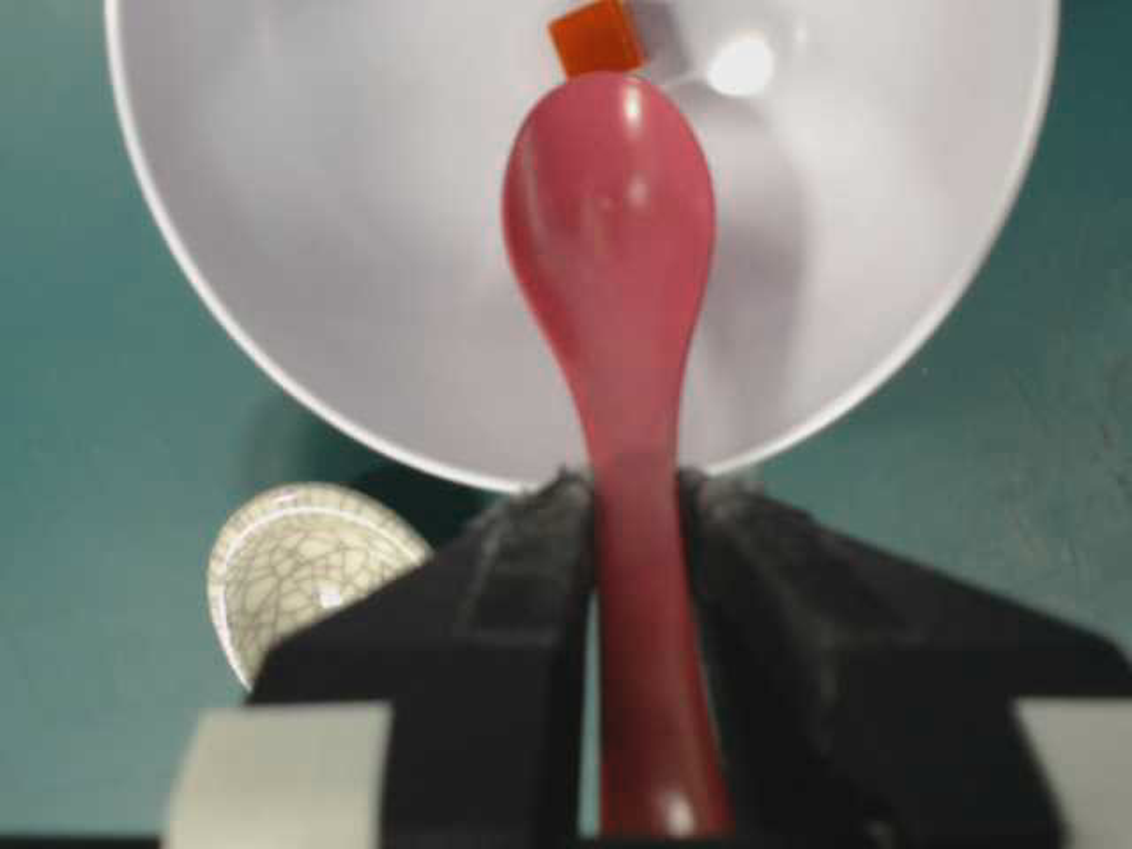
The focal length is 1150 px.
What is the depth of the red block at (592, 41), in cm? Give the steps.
Real size ≈ 1.5 cm
Edge pixels: (557, 53), (636, 27)
Apparent size = √((636 - 557)² + (53 - 27)²) = 83 px
Distance from the camera = focal length × real size / apparent size = 1150 × 1.5 / 83 = 20.8 cm
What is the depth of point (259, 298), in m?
0.20
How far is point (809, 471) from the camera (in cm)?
26.4
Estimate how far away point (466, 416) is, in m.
0.21
